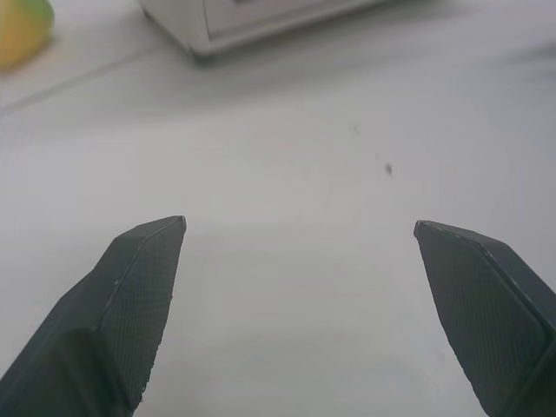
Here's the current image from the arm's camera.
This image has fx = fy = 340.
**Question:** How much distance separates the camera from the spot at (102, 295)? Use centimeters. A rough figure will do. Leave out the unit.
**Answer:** 6

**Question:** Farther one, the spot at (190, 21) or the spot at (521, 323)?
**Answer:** spot at (190, 21)

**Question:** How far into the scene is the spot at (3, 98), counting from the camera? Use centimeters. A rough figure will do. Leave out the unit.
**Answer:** 25

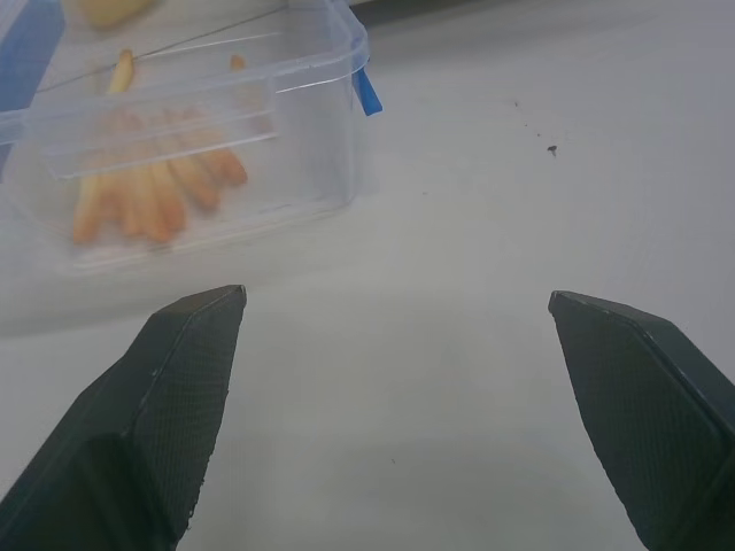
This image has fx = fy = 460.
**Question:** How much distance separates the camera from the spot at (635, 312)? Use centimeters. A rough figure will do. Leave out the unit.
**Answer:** 8

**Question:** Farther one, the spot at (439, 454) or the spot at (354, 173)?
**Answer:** spot at (354, 173)

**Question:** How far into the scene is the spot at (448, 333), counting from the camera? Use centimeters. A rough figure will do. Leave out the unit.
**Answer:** 13

